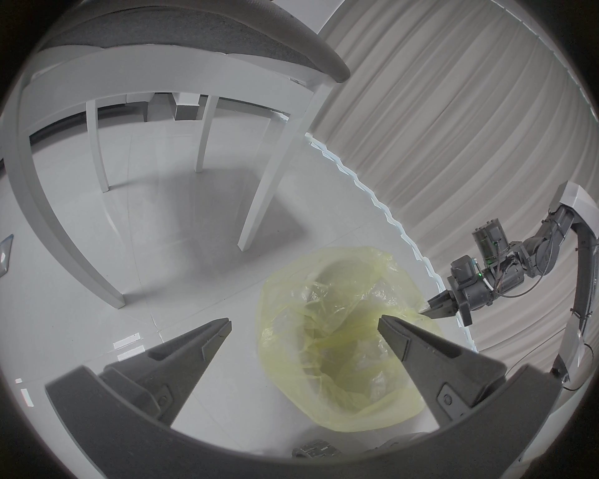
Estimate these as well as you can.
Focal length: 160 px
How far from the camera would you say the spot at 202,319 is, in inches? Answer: 11.3 in.
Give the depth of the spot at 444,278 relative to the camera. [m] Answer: 1.051 m.
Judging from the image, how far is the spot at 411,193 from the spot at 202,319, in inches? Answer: 56.9 in.
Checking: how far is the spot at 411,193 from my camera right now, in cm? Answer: 108.4 cm.
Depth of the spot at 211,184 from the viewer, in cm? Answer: 51.6 cm.
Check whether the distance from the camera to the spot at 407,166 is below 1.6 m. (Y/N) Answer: Y.
